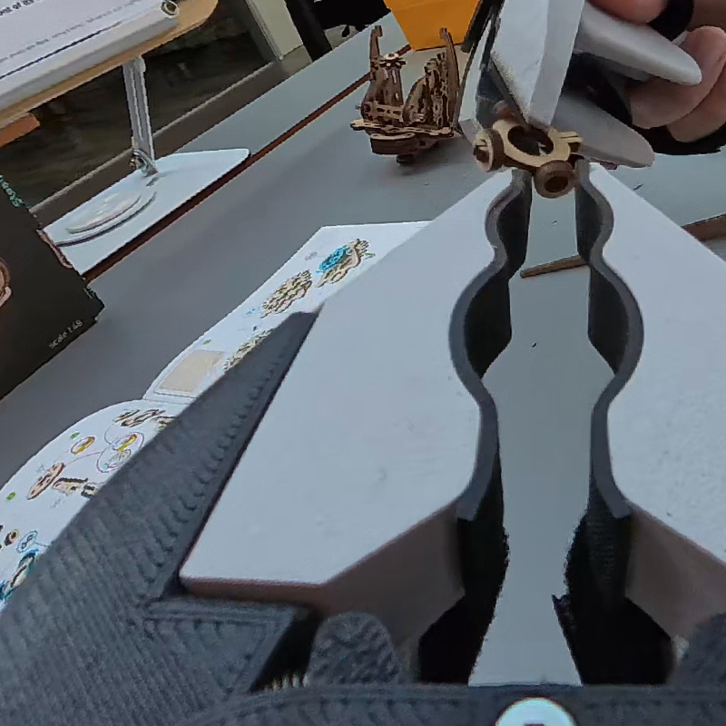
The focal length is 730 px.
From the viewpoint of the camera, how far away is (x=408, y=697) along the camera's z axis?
5.9 centimetres

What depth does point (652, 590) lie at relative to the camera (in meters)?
0.072

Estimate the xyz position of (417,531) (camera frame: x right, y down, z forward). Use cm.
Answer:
(0.6, 1.5, 7.3)

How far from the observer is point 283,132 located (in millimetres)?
713

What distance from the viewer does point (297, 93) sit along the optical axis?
0.820 meters

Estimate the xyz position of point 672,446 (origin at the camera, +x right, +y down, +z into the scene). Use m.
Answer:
(0.032, 0.008, 0.073)

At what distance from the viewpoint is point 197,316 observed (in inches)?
18.68

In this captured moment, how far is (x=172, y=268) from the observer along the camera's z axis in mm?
551

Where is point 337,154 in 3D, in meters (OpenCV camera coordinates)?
(-0.019, -0.175, 0.604)

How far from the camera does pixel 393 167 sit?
530 mm

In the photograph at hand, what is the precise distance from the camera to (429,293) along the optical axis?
0.099m

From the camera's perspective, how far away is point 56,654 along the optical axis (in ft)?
0.239
